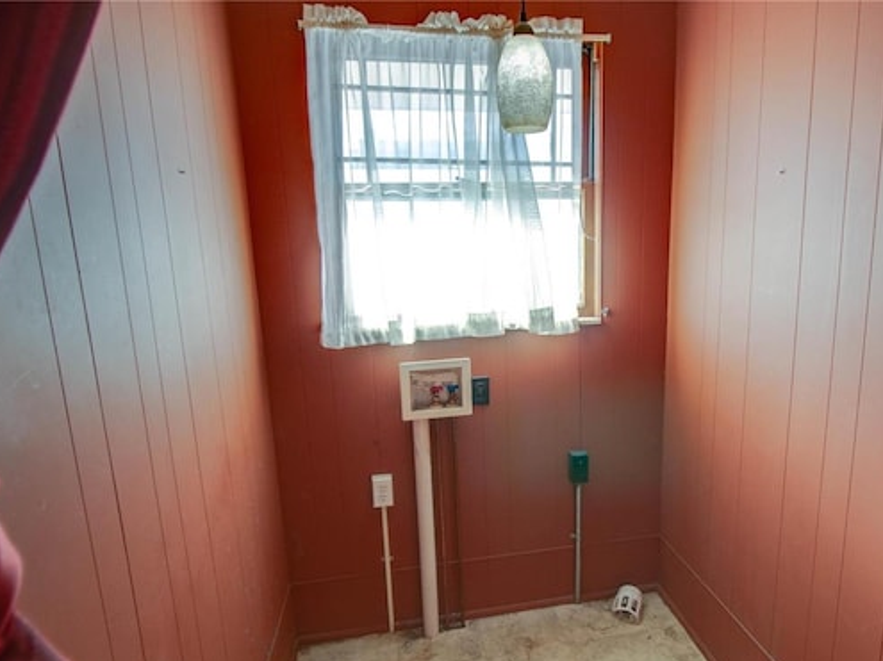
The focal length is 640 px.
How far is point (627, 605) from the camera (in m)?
2.64
